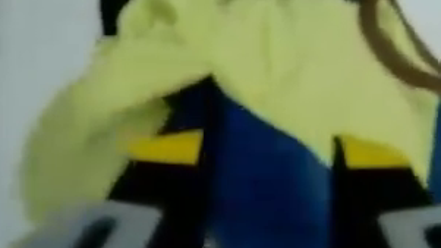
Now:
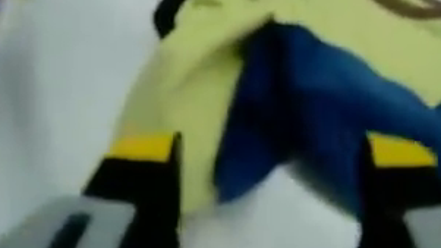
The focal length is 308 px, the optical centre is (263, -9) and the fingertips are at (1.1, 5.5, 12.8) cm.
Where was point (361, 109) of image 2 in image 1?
[291, 210]
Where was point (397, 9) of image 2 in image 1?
[387, 60]
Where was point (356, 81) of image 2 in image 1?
[294, 171]
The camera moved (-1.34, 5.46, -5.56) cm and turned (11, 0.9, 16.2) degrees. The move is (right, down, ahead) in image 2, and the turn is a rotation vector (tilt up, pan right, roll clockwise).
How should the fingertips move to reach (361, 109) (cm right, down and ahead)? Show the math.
Match in image 1: (291, 210)
Lens distortion: too large to triangulate
Depth ≈ 15.2 cm
Right of the camera ≈ 5.3 cm
Down from the camera ≈ 6.4 cm
Offset = (right, down, depth) - fingertips = (5.3, 6.4, 15.2) - (1.1, 5.5, 12.8) = (4.2, 0.9, 2.4) cm
Between the fingers? no
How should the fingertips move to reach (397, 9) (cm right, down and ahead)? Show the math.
Match in image 1: (387, 60)
Lens distortion: noticeable, but triangulation still works here
Corrected for the turn = (387, 60) rotated by (-11, -0.9, -16.2) degrees = (411, 85)
Parallax in y = 85 - 9 = 76 px
Pixels from centre = 85 - (-9) = 94 px
Depth = (focal length · move down - pixels from centre · move ahead) / parallax = (308 · 5.46 - 94 · (-5.56)) / 76 = (1681.68 - (-522.64)) / 76 = 2204.32 / 76 = 29.0 cm
Right of the camera ≈ 13.5 cm
Down from the camera ≈ 1.8 cm
Offset = (right, down, depth) - fingertips = (13.5, 1.8, 29.0) - (1.1, 5.5, 12.8) = (12.4, -3.7, 16.2) cm
Between the fingers? no
